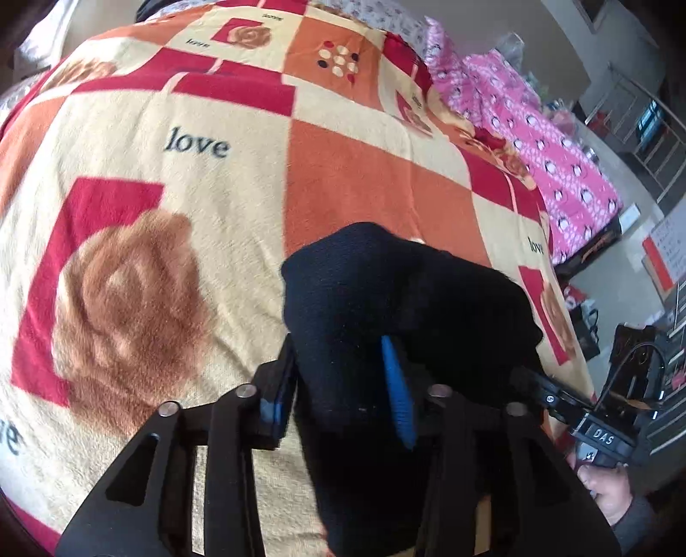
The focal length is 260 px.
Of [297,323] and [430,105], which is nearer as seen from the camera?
[297,323]

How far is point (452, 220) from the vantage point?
0.913ft

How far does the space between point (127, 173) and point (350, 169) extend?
7.51 inches

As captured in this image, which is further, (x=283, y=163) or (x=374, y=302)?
(x=283, y=163)

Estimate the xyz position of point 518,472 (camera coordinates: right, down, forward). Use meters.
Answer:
(0.045, 0.048, 0.041)

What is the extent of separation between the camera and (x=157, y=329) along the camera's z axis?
11.0 centimetres

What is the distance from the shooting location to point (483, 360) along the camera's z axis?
0.13 meters

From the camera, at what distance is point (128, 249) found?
0.12 meters

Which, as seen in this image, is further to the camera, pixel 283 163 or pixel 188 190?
pixel 283 163

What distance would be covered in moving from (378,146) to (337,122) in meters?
0.05

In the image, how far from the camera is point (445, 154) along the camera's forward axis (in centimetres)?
30.3

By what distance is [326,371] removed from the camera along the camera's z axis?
0.09 metres

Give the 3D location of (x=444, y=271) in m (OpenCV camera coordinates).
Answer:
(0.056, -0.005, 0.133)

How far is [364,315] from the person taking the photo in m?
0.11

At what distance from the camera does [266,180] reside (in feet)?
0.61

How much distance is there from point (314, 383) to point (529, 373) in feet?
0.51

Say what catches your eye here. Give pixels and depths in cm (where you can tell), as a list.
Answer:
- metal rack (648, 129)
- pink patterned quilt (536, 142): 71.6 cm
- black pants (386, 309): 11.3 cm

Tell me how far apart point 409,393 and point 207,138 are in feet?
0.72
